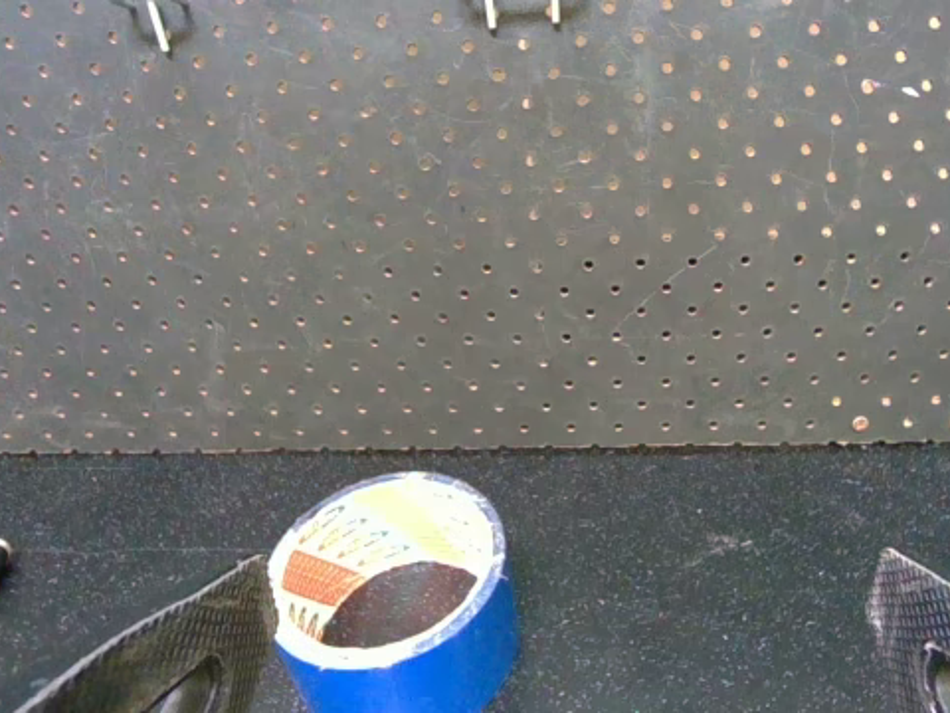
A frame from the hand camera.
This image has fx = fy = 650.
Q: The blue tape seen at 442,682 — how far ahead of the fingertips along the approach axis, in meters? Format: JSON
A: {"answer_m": 0.065}
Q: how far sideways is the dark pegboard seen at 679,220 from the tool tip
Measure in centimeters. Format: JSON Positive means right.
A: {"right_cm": 4.7}
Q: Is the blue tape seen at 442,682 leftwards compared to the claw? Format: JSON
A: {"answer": true}
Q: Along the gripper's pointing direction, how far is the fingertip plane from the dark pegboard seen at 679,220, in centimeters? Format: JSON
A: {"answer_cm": 23.6}
